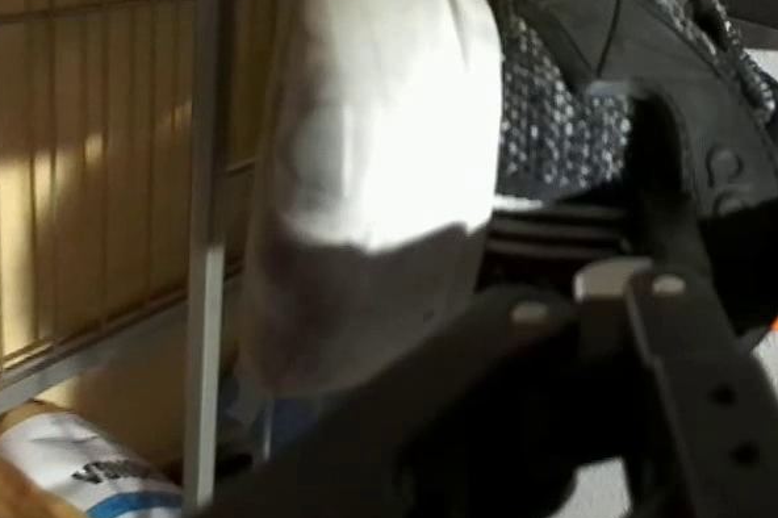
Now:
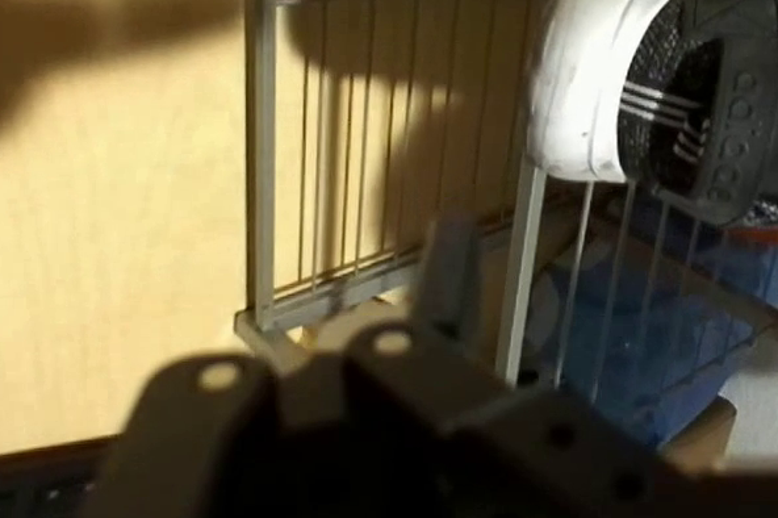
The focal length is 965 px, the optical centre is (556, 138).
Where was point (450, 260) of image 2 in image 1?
on the gripper
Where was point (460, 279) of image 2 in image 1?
on the gripper
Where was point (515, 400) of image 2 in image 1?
on the gripper
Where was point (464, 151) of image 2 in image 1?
[134, 210]
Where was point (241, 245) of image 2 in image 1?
out of view
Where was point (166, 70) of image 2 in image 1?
out of view
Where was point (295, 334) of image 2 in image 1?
out of view
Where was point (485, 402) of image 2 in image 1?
on the gripper
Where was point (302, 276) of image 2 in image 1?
out of view
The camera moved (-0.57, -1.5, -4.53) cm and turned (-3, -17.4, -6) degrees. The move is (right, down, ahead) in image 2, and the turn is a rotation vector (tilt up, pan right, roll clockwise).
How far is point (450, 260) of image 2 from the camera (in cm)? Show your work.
Same point in image 1: it moves with the camera, so can't triangulate
Depth by eye: about 13.7 cm
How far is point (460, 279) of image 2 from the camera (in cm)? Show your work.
Same point in image 1: it moves with the camera, so can't triangulate
Depth by eye: about 13.3 cm
